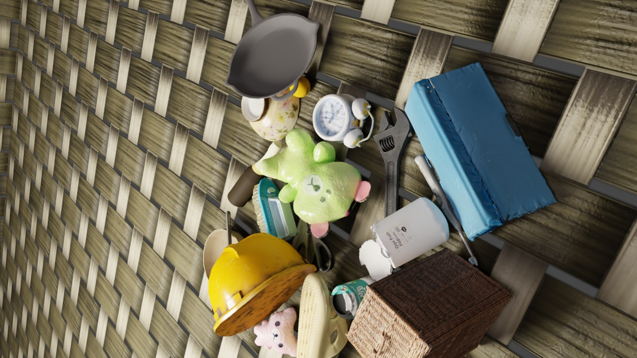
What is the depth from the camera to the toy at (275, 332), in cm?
92.8
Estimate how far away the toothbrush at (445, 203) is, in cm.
69.1
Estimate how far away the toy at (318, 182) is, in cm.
82.4
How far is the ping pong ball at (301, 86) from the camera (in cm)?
87.5
